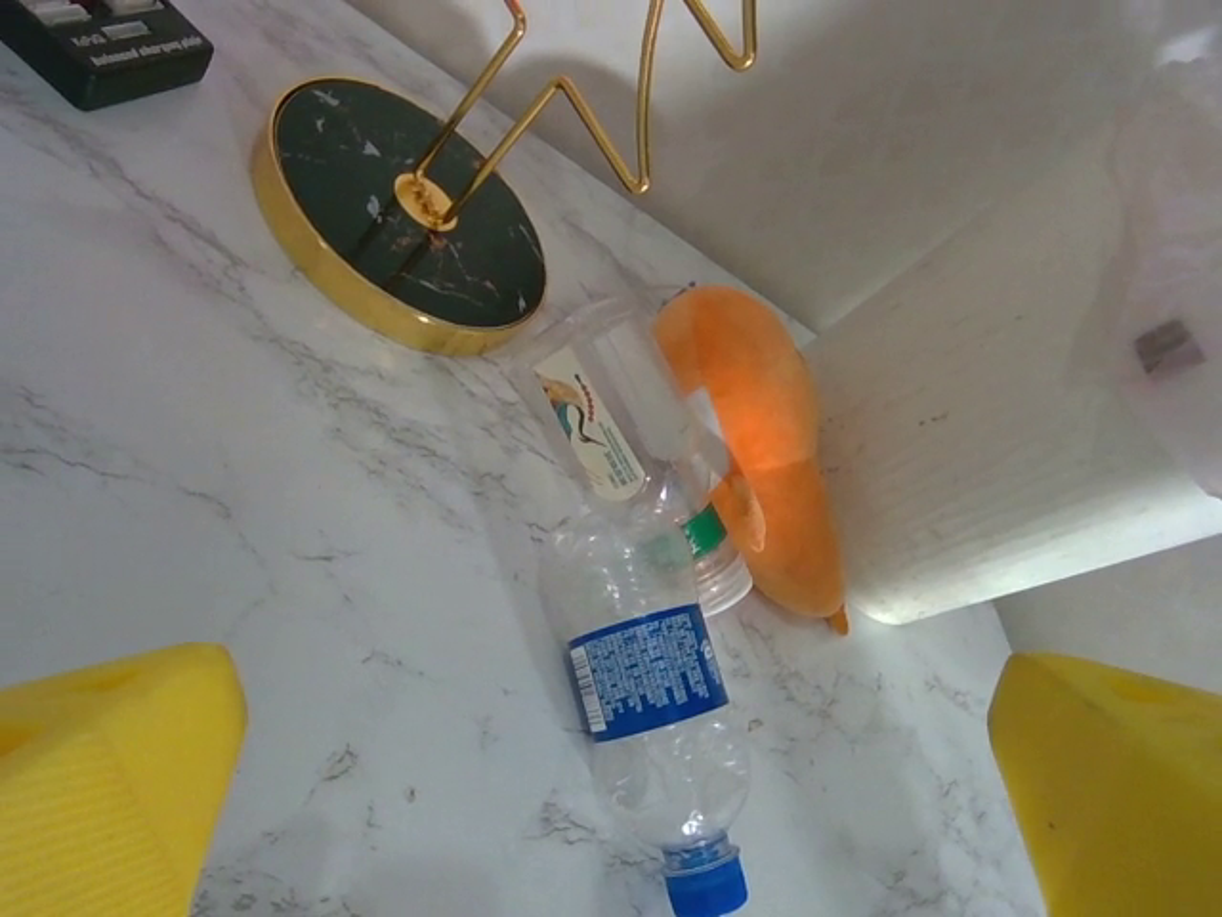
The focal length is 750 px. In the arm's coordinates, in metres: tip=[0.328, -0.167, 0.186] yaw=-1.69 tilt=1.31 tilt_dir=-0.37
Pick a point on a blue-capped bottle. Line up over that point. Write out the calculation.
Blue-capped bottle: at (669, 759)
Spot straight below the gripper: (167, 877)
Error right in the image ≈ 0.143 m
Error up in the image ≈ 0.051 m
Image right, in the arm's axes = (cos(yaw), sin(yaw)) = (cos(-1.69), sin(-1.69)) = (-0.119, -0.993)
Image up, in the arm's axes = (-sin(yaw), cos(yaw)) = (0.993, -0.119)
Move = error right · image right + error up · image up = 0.143 · (-0.119, -0.993) + 0.051 · (0.993, -0.119) = (0.034, -0.148) m
Target = tip + move = (0.328, -0.167) + (0.034, -0.148) = (0.362, -0.315) m
Distance to move = √(0.034² + (-0.148)²) = 0.152 m
Already lined up (within 0.02 m)? 0.152 ≥ 0.02, so no
